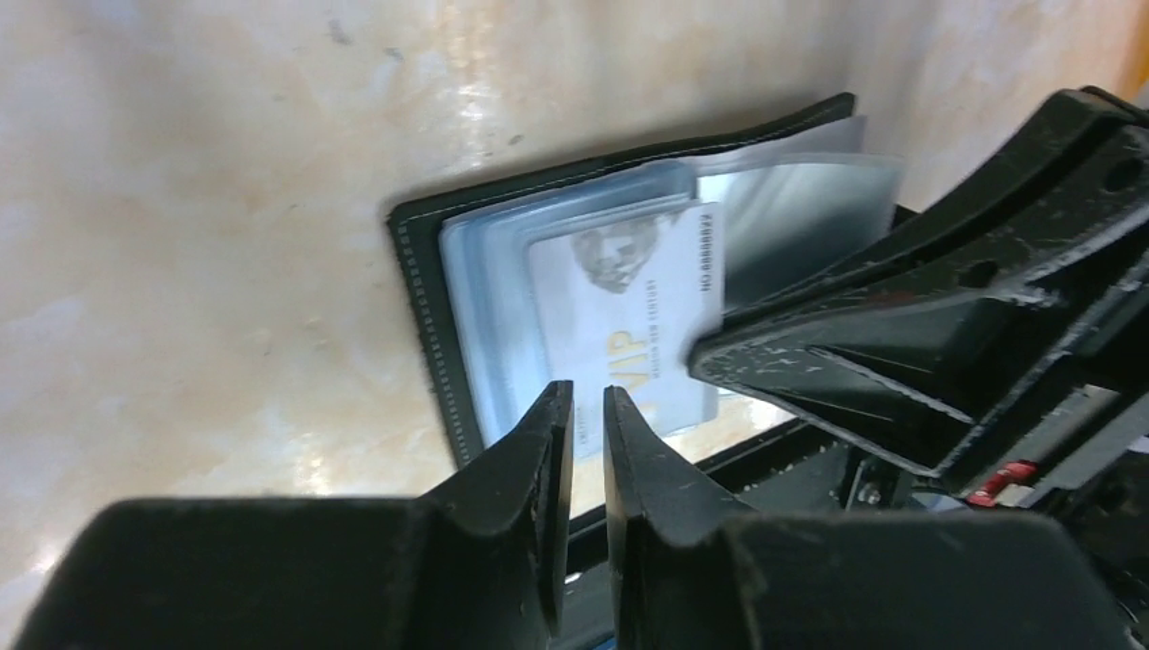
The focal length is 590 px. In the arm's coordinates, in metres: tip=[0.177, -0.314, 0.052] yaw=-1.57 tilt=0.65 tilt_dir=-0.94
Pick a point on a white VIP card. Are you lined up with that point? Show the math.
White VIP card: pixel (628, 274)
Where the gripper would land if lowered vertically: (536, 355)
Error right in the picture ≈ 0.026 m
Error up in the picture ≈ 0.023 m
Picture right, in the arm's axes = (cos(yaw), sin(yaw)) = (cos(-1.57), sin(-1.57)) = (0.001, -1.000)
Picture up, in the arm's axes = (-sin(yaw), cos(yaw)) = (1.000, 0.001)
Move = error right × picture right + error up × picture up = 0.026 × (0.001, -1.000) + 0.023 × (1.000, 0.001) = (0.023, -0.026) m
Goal = tip + move = (0.177, -0.314) + (0.023, -0.026) = (0.200, -0.340) m
Distance to move = √(0.023² + (-0.026)²) = 0.035 m
Lined up (within 0.02 m)? 0.035 ≥ 0.02, so no
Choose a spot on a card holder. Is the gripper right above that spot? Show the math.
Card holder: pixel (416, 217)
Where the gripper would land if lowered vertically: (536, 355)
Error right in the picture ≈ -0.026 m
Error up in the picture ≈ 0.043 m
Picture right, in the arm's axes = (cos(yaw), sin(yaw)) = (cos(-1.57), sin(-1.57)) = (0.001, -1.000)
Picture up, in the arm's axes = (-sin(yaw), cos(yaw)) = (1.000, 0.001)
Move = error right × picture right + error up × picture up = -0.026 × (0.001, -1.000) + 0.043 × (1.000, 0.001) = (0.043, 0.026) m
Goal = tip + move = (0.177, -0.314) + (0.043, 0.026) = (0.220, -0.288) m
Distance to move = √(0.043² + 0.026²) = 0.050 m
Lined up (within 0.02 m)? 0.050 ≥ 0.02, so no
